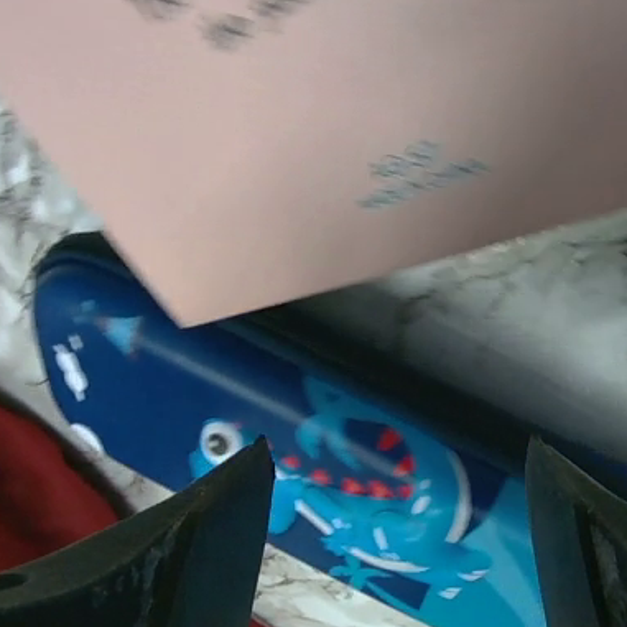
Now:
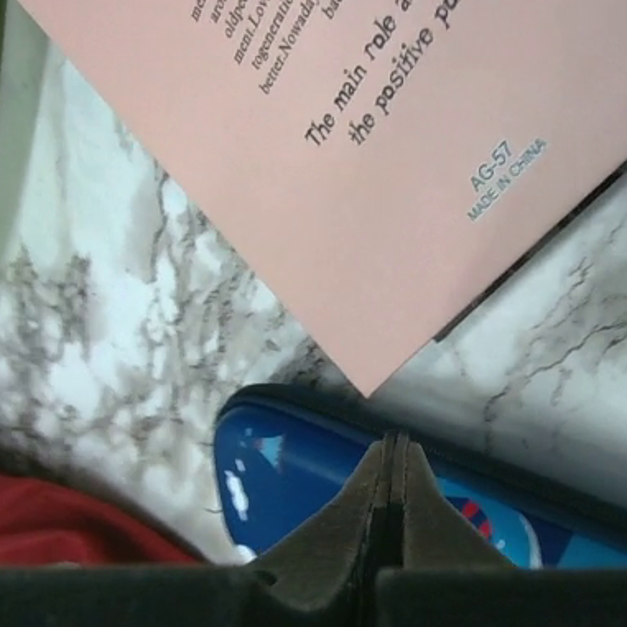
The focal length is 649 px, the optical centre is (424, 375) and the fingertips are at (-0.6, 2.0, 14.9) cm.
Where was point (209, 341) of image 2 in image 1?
[16, 168]
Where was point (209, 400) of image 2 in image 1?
[23, 243]
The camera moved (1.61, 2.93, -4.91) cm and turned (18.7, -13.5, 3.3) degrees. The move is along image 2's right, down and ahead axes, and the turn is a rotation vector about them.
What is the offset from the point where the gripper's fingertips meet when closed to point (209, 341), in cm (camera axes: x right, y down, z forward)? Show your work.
Same point in image 1: (16, 168)
Lens distortion: small
Corrected for the turn = (16, 168) rotated by (-18.7, 13.5, -3.3) degrees = (213, 413)
Shift in y = 413 − 341 = 72 px
Pixels from centre = 413 − 375 = 38 px
Depth = (focal length × move down − pixels from centre × move ahead) ÷ shift = (649 × 2.93 − 38 × (-4.91)) ÷ 72 = (1901.57 − (-186.58)) ÷ 72 = 2088.15 ÷ 72 = 29.0 cm
Right of the camera = (x − centre x) × depth ÷ focal length = (209 − 424) × 29.0 ÷ 649 = -9.6 cm
Down from the camera = (y − centre y) × depth ÷ focal length = (341 − 375) × 29.0 ÷ 649 = -1.5 cm
Offset = (right, down, depth) − fingertips = (-9.6, -1.5, 29.0) − (-0.6, 2.0, 14.9) = (-9.0, -3.5, 14.1) cm
Between the fingers? no
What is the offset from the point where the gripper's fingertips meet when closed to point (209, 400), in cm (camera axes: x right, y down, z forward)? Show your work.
Same point in image 1: (23, 243)
Lens distortion: small
Corrected for the turn = (23, 243) rotated by (-18.7, 13.5, -3.3) degrees = (213, 477)
Shift in y = 477 − 400 = 77 px
Pixels from centre = 477 − 375 = 102 px
Depth = (focal length × move down − pixels from centre × move ahead) ÷ shift = (649 × 2.93 − 102 × (-4.91)) ÷ 77 = (1901.57 − (-500.82)) ÷ 77 = 2402.39 ÷ 77 = 31.2 cm
Right of the camera = (x − centre x) × depth ÷ focal length = (209 − 424) × 31.2 ÷ 649 = -10.3 cm
Down from the camera = (y − centre y) × depth ÷ focal length = (400 − 375) × 31.2 ÷ 649 = 1.2 cm
Offset = (right, down, depth) − fingertips = (-10.3, 1.2, 31.2) − (-0.6, 2.0, 14.9) = (-9.7, -0.8, 16.3) cm
Between the fingers? no
